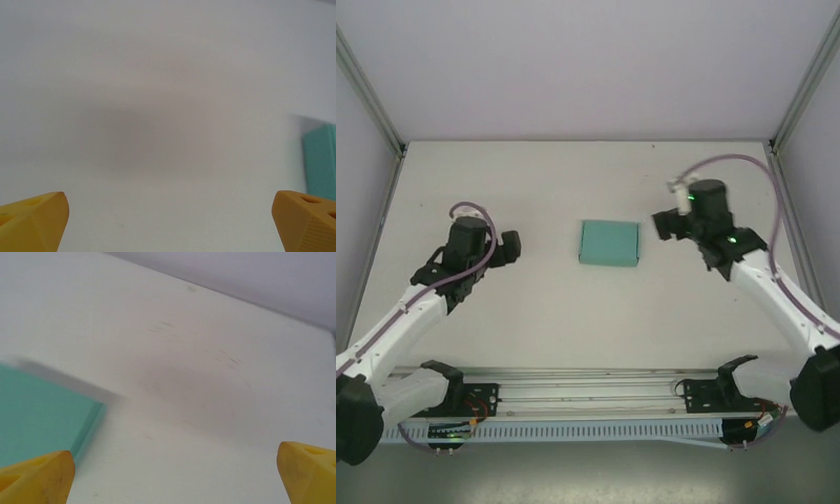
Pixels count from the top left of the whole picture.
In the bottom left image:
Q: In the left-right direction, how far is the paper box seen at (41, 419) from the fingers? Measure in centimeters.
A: left by 17.3
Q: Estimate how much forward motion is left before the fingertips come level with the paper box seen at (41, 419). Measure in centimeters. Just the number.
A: 15.2
